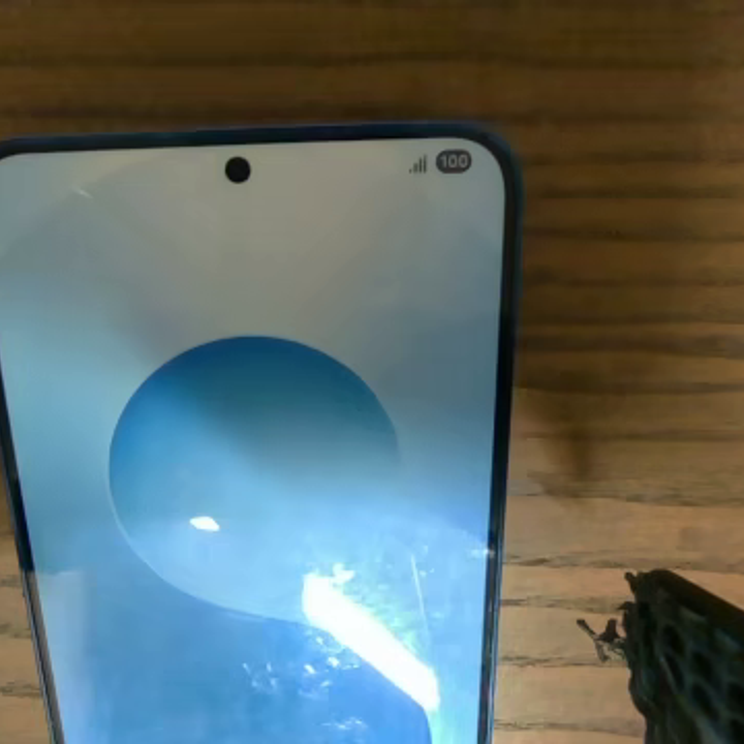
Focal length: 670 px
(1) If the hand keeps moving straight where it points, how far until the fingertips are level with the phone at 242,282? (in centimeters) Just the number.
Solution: 1.6
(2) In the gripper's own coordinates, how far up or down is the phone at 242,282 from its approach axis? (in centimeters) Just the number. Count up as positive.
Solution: 4.3
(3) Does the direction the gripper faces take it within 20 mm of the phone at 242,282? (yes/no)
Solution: No
